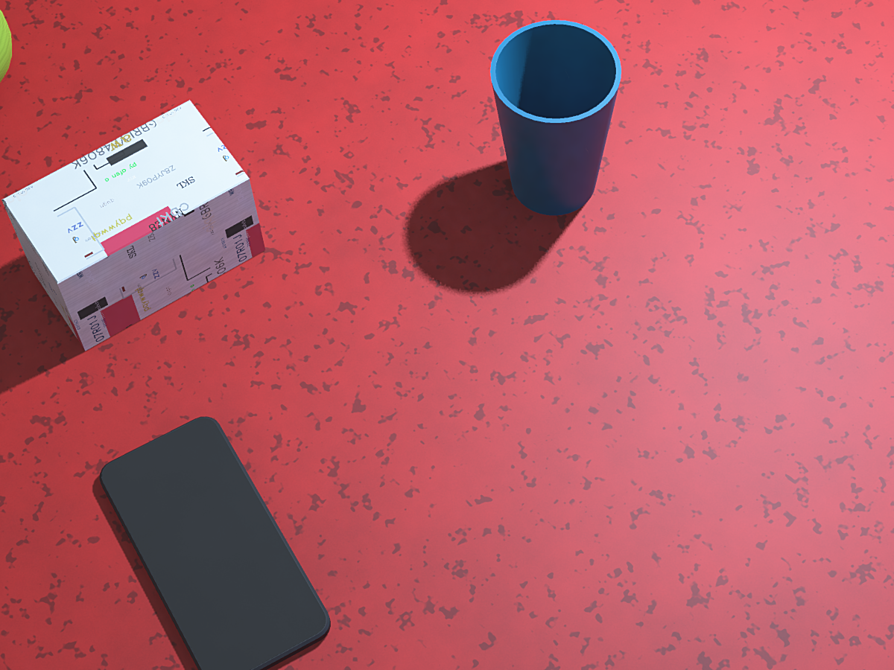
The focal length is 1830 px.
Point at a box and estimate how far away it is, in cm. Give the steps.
Location: (137, 223)
Opposite edges: (38, 278), (238, 166)
Apparent size = sqrt((238 - 38)**2 + (278 - 166)**2) = 229 px
True size ~ 13.8 cm
Distance = focal length * true size / apparent size = 1830 * 13.8 / 229 = 110.3 cm
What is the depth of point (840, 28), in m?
1.21
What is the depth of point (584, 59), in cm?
109.6
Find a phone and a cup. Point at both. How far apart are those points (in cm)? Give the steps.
Phone: at (214, 550), depth ~ 102.8 cm
Cup: at (556, 88), depth ~ 112.5 cm
Gap across the image ~ 33.7 cm
Depth gap = 112.5 - 102.8 = 9.7 cm
Total distance = sqrt(gap across the image**2 + depth gap**2) = sqrt(33.7**2 + 9.7**2) = 35.1 cm
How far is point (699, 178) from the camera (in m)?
1.16
